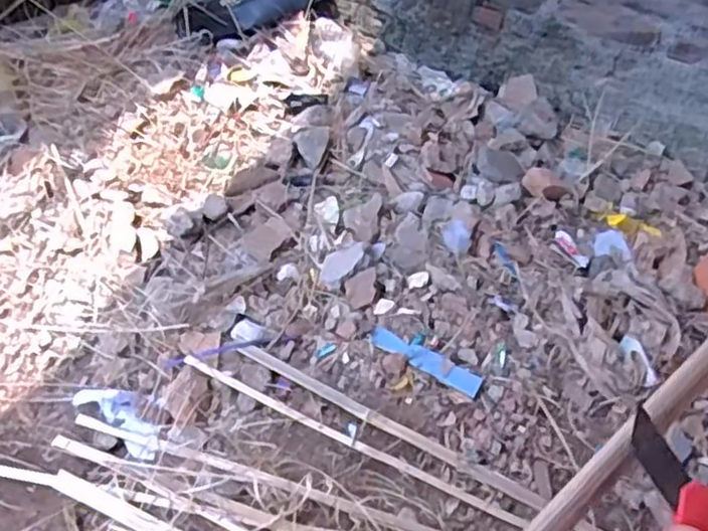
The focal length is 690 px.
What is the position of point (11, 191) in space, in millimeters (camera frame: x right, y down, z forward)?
(-636, -137, 1286)

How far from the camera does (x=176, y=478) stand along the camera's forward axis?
932mm

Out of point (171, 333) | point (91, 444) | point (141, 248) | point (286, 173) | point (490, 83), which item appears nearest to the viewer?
point (91, 444)

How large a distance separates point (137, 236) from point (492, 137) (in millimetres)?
742

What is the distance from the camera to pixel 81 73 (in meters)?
1.46

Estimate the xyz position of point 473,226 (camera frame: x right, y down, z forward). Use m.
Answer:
(0.217, -0.070, 1.259)

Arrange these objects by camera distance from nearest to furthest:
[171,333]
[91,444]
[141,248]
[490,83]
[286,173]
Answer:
[91,444]
[171,333]
[141,248]
[286,173]
[490,83]

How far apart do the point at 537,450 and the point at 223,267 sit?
0.59m

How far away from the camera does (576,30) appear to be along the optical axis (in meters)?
1.45

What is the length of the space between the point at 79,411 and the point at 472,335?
626 millimetres

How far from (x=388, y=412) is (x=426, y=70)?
0.89 m

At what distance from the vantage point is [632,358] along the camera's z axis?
1.08 m

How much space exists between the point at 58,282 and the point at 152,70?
0.56 meters

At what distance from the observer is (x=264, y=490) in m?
0.93

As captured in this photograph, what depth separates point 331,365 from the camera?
111.1 cm

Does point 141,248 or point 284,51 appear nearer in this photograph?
point 141,248

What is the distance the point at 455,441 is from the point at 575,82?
86.4 cm

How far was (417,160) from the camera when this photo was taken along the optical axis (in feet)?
4.51

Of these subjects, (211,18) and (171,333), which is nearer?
(171,333)

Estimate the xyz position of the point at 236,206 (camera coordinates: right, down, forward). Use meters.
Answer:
(-0.220, -0.111, 1.302)

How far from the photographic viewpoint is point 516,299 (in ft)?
3.88

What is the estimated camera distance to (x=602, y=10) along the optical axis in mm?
1416

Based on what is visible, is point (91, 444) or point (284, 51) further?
point (284, 51)
